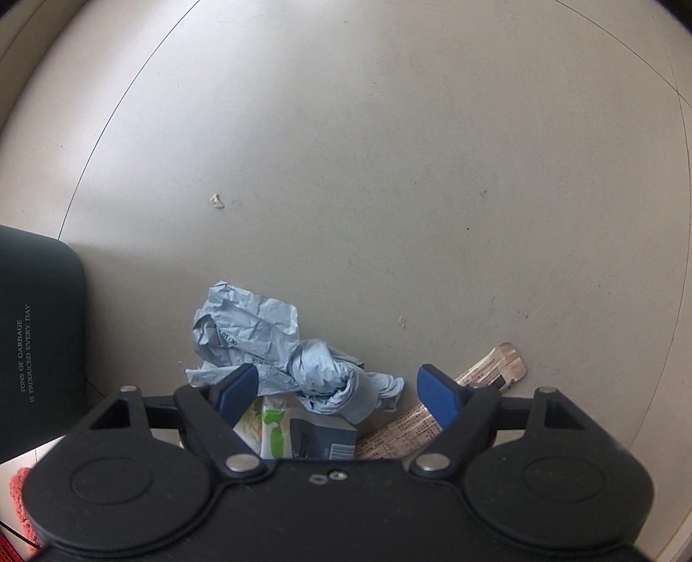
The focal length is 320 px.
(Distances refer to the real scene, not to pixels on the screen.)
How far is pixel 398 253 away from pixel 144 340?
0.802 ft

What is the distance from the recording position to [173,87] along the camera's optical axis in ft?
0.87

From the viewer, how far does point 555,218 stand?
0.22m

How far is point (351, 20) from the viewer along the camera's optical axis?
0.794 ft

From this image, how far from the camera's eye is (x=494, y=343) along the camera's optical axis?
0.747ft

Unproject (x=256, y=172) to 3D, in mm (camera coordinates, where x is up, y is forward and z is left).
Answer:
(104, 251, 71)

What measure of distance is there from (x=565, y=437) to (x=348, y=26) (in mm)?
362

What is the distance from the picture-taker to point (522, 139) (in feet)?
0.73

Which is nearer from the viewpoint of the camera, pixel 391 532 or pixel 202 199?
pixel 391 532

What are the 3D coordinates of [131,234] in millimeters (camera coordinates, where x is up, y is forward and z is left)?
(62, 268, 208)

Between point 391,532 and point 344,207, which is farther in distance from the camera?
point 344,207

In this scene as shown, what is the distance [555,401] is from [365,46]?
0.32 metres

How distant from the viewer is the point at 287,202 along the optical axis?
248 mm

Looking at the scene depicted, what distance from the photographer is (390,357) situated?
236 millimetres

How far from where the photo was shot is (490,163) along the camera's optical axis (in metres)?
0.23

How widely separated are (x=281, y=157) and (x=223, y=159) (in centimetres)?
5.6

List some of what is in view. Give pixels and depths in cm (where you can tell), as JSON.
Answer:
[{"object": "grey carton", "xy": [324, 436]}, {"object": "crumpled pale blue plastic bag", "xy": [277, 346]}, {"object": "green-and-white packet", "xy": [270, 430]}, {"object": "long printed wrapper", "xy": [489, 372], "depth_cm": 22.5}]

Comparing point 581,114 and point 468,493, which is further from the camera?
point 581,114
